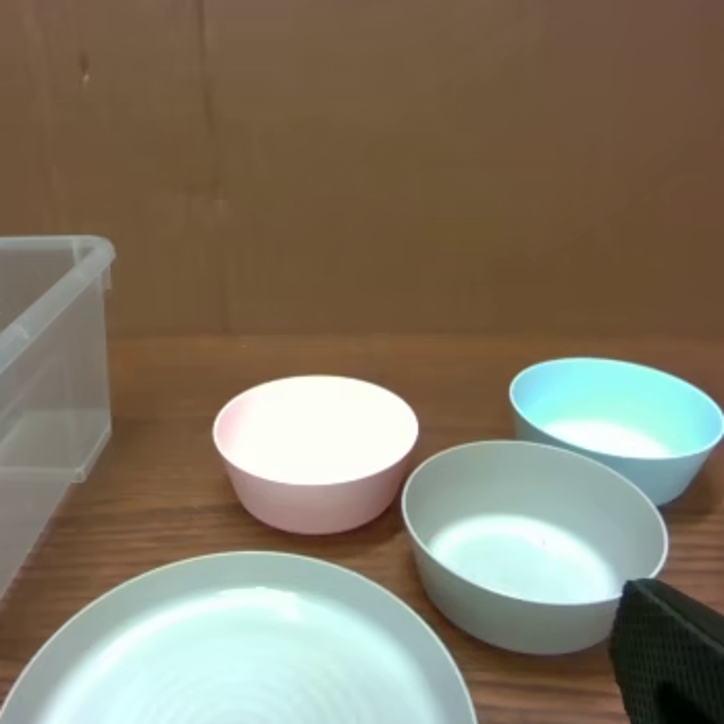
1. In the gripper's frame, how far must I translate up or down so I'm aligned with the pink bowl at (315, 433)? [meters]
It's 0.152 m down.
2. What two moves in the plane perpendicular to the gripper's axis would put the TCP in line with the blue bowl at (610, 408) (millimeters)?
You'd move 219 mm to the right and 140 mm down.
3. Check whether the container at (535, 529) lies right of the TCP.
yes
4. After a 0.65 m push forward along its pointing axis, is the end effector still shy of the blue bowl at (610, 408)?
no
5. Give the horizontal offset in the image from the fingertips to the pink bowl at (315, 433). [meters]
From here, 0.019 m to the right.
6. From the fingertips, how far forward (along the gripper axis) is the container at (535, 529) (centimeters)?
23.1 cm in the pointing direction.
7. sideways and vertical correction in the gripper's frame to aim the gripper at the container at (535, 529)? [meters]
The alignment correction needed for the container at (535, 529) in the gripper frame is 0.138 m to the right and 0.162 m down.
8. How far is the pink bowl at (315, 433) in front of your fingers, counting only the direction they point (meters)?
0.319 m or so.
